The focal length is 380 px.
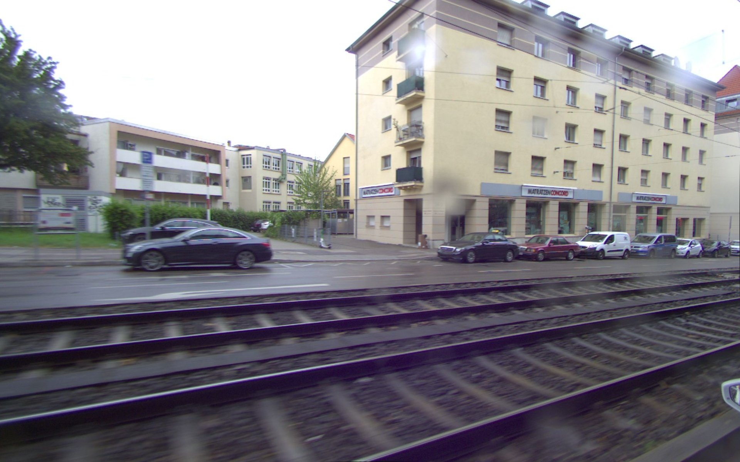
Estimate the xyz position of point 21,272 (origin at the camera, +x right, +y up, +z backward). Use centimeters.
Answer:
(-1088, -115, -1175)

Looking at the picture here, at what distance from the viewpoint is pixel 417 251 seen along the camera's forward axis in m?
21.5

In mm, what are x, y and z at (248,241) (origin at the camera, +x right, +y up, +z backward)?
(-4368, -248, -13264)

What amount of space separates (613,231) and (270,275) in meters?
23.0

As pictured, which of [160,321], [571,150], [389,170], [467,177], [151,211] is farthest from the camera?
[571,150]

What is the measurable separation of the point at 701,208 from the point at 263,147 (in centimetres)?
5388

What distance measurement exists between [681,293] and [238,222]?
41.5 m

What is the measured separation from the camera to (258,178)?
5290 centimetres

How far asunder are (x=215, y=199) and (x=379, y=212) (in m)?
30.4

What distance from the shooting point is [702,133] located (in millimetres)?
41245

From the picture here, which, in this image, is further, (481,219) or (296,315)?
(481,219)

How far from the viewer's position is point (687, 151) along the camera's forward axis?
39.7 meters

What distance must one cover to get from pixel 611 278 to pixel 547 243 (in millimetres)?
8450

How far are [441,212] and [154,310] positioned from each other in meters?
18.7

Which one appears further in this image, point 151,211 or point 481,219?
point 481,219

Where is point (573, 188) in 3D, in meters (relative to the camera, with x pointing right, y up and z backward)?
(16.11, 3.49, -30.52)

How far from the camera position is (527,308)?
801 centimetres

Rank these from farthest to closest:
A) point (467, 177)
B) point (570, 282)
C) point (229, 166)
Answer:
point (229, 166) > point (467, 177) > point (570, 282)

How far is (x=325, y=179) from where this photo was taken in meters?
52.6

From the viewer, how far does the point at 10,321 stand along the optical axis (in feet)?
22.6

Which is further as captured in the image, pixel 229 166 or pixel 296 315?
pixel 229 166

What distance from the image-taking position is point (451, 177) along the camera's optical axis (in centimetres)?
2441

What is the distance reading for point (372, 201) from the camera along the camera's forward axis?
29991 millimetres
